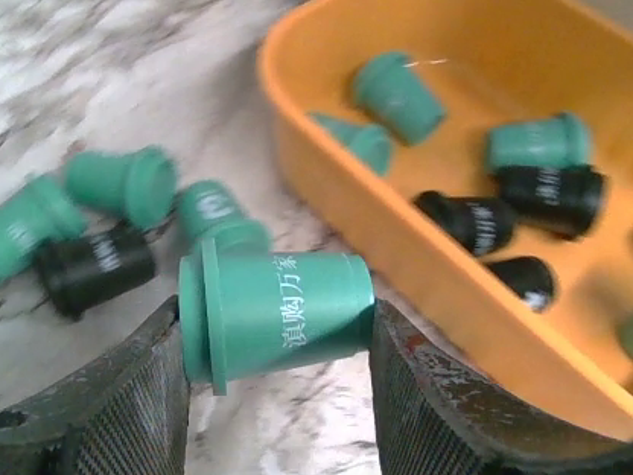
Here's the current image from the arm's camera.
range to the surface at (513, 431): 7.2cm.
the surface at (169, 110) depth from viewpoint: 31.6cm.
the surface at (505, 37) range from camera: 32.3cm.
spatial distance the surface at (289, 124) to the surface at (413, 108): 8.2cm.
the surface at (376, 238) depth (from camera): 24.2cm.
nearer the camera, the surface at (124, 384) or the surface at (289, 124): The surface at (124, 384).
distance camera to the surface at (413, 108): 29.6cm.
